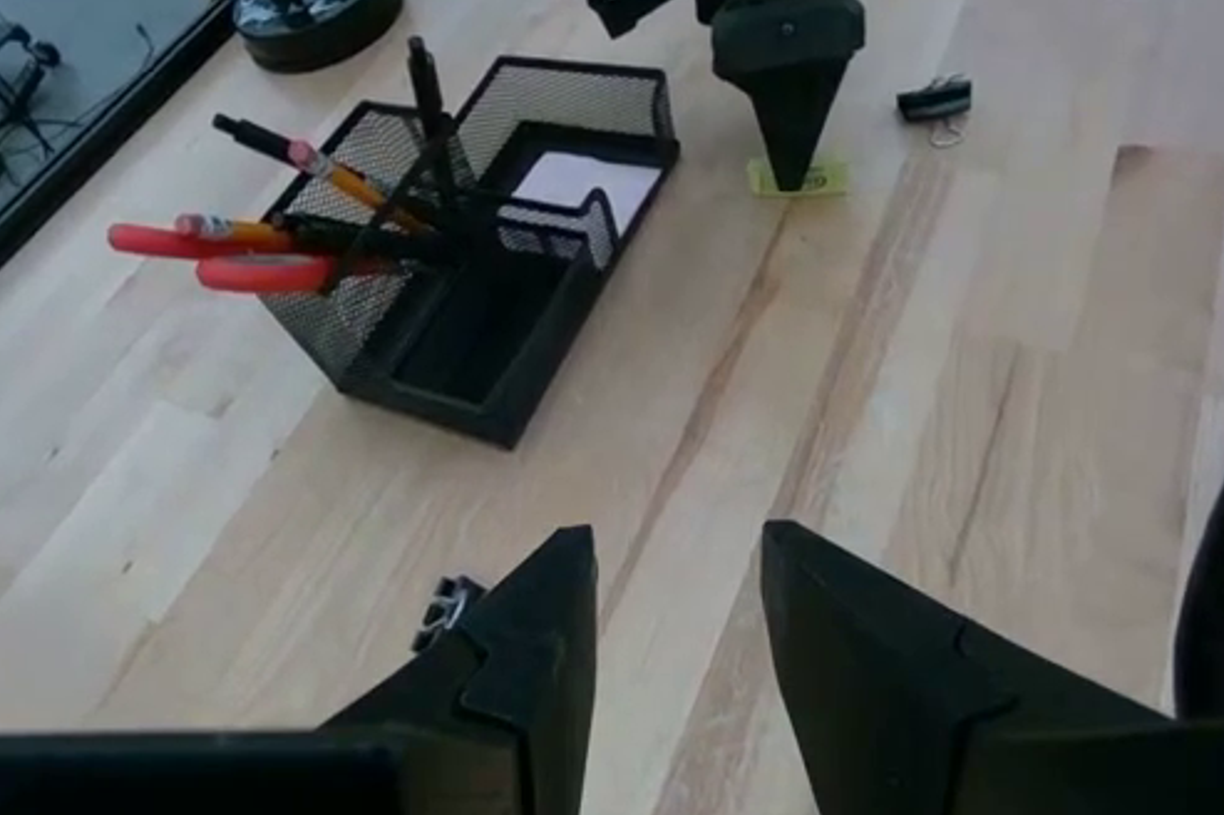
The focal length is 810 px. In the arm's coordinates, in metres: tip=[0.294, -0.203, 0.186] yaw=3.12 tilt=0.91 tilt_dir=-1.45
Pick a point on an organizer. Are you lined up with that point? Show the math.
Organizer: at (438, 339)
Where the gripper would land if lowered straight down: (730, 763)
Gap right in the image ≈ -0.128 m
Gap up in the image ≈ 0.200 m
Image right, in the arm's axes = (cos(yaw), sin(yaw)) = (cos(3.12), sin(3.12)) = (-1.000, 0.022)
Image up, in the arm's axes = (-sin(yaw), cos(yaw)) = (-0.022, -1.000)
Move = gap right × image right + gap up × image up = -0.128 × (-1.000, 0.022) + 0.200 × (-0.022, -1.000) = (0.124, -0.203) m
Goal = tip + move = (0.294, -0.203) + (0.124, -0.203) = (0.418, -0.406) m
Length of the move = √(0.124² + (-0.203)²) = 0.238 m
Lined up (within 0.02 m)? 0.238 ≥ 0.02, so no
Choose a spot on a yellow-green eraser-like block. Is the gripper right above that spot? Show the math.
Yellow-green eraser-like block: at (830, 172)
Where the gripper would land if lowered straight down: (730, 763)
Gap right in the image ≈ 0.076 m
Gap up in the image ≈ 0.285 m
Image right, in the arm's axes = (cos(yaw), sin(yaw)) = (cos(3.12), sin(3.12)) = (-1.000, 0.022)
Image up, in the arm's axes = (-sin(yaw), cos(yaw)) = (-0.022, -1.000)
Move = gap right × image right + gap up × image up = 0.076 × (-1.000, 0.022) + 0.285 × (-0.022, -1.000) = (-0.082, -0.283) m
Goal = tip + move = (0.294, -0.203) + (-0.082, -0.283) = (0.212, -0.486) m
Length of the move = √((-0.082)² + (-0.283)²) = 0.295 m
Lined up (within 0.02 m)? 0.295 ≥ 0.02, so no
